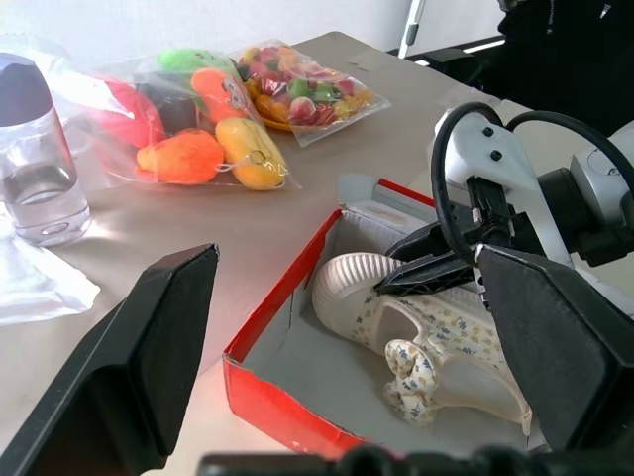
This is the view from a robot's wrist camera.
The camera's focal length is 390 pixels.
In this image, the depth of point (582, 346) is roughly 6.4cm.
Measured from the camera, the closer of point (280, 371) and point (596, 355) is point (596, 355).
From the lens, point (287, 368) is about 25.2cm away.
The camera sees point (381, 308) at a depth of 23.7cm.
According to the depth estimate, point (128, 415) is 6.4cm from the camera.
